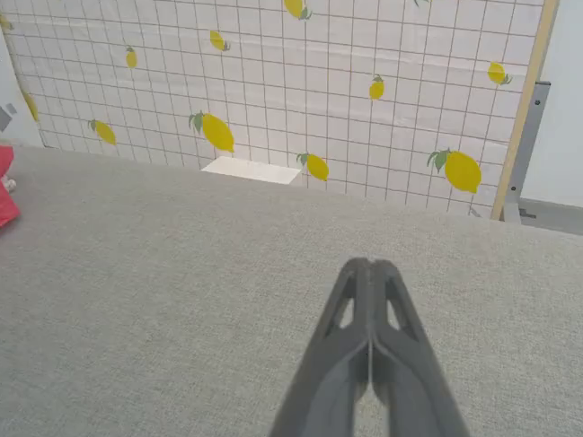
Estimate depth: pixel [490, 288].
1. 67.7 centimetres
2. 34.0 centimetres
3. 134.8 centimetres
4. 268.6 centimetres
2. 34.0 centimetres

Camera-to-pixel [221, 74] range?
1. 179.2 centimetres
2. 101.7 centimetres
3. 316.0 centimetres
2. 101.7 centimetres

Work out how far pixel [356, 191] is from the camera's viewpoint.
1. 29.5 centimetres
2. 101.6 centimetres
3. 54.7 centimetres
2. 101.6 centimetres

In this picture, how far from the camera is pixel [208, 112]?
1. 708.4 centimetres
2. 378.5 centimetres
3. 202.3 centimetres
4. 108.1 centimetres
4. 108.1 centimetres

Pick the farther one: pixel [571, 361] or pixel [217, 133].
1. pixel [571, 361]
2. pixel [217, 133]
2. pixel [217, 133]

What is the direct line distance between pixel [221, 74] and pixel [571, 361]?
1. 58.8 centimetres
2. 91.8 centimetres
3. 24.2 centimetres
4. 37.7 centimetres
2. 91.8 centimetres

